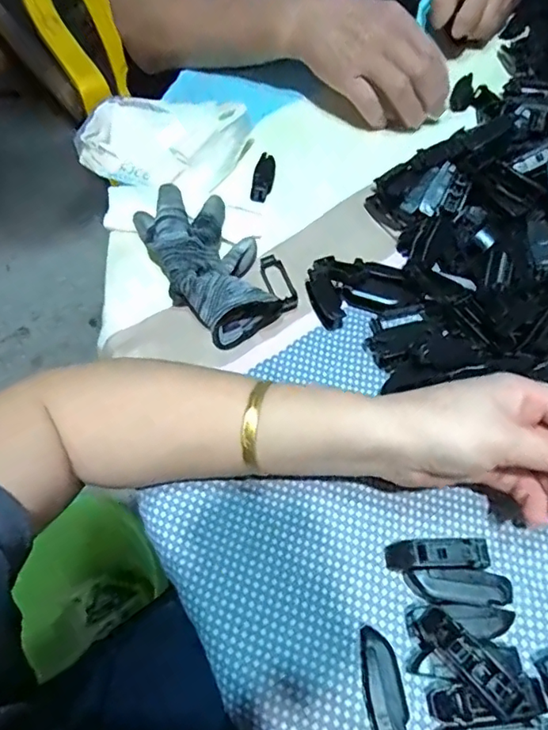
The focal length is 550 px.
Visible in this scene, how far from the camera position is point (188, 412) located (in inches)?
12.54

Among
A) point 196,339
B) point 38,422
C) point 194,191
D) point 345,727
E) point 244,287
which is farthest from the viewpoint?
point 194,191

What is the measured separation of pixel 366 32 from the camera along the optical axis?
479 millimetres

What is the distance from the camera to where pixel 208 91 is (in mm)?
585

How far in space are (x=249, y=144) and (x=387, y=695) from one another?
461 millimetres

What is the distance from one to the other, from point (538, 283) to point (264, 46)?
1.212ft

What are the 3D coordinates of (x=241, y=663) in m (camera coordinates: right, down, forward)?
(-0.017, 0.161, 0.295)

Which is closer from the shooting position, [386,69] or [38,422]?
[38,422]

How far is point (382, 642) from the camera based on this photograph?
284 mm

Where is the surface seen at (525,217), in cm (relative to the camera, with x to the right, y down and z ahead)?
(18.9, -11.1, 41.1)

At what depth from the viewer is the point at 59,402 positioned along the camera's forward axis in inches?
13.06

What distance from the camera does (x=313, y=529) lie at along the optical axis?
331 mm

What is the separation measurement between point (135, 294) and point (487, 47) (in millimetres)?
473

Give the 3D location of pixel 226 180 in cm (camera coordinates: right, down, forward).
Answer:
(-4.4, -17.2, 50.8)

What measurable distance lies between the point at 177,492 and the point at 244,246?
0.635ft

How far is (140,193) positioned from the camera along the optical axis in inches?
19.27

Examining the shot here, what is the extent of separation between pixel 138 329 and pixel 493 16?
0.516m

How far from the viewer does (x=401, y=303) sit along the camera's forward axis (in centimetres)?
40.4

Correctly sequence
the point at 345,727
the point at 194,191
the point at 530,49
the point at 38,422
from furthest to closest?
the point at 530,49 → the point at 194,191 → the point at 38,422 → the point at 345,727

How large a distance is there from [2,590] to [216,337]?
0.680 feet

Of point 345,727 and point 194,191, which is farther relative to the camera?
point 194,191

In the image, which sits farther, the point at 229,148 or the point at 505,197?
the point at 229,148

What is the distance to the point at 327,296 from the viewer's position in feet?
1.327
